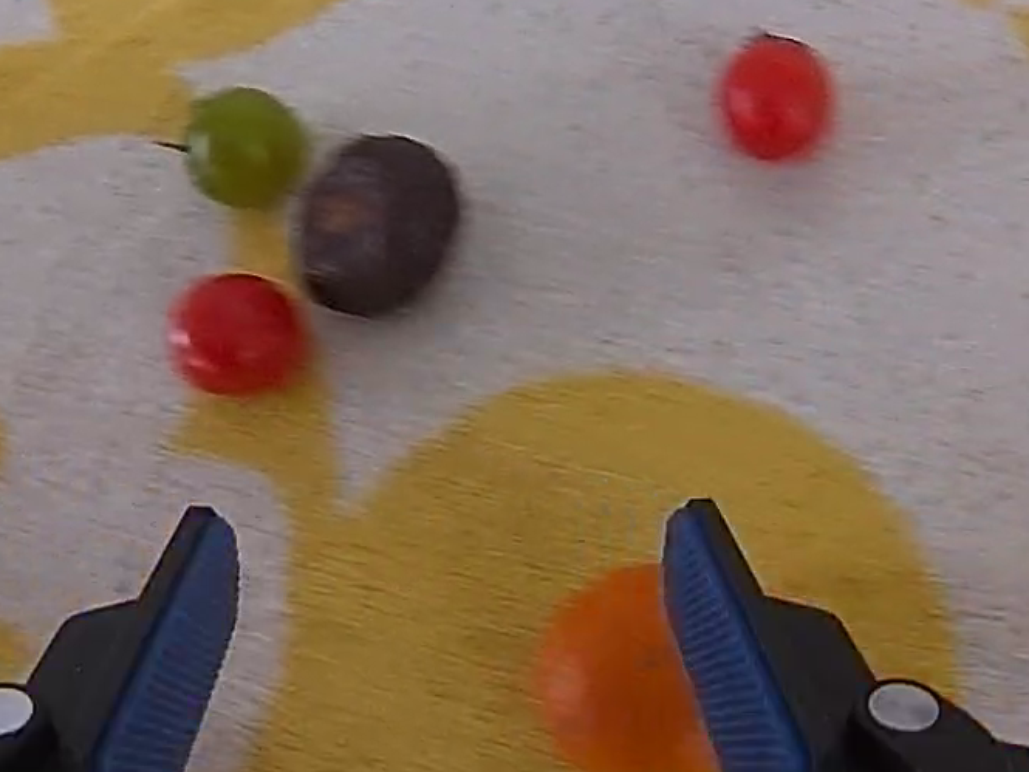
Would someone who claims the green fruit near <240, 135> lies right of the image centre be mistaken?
yes
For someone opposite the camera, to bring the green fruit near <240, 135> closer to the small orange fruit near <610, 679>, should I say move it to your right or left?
left
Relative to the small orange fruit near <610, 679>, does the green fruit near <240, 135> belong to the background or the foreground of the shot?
the background
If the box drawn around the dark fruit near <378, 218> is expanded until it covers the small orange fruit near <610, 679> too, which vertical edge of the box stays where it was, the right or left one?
left
